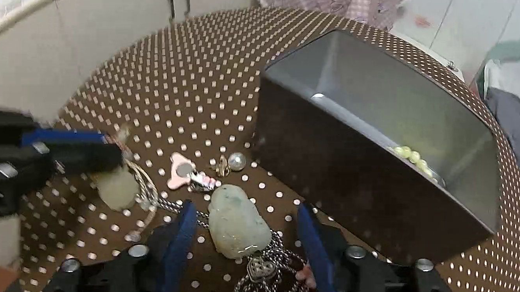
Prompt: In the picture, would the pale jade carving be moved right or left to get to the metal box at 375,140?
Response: right

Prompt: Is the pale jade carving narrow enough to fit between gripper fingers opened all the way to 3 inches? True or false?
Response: True.

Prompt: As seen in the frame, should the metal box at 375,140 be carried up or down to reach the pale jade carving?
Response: down

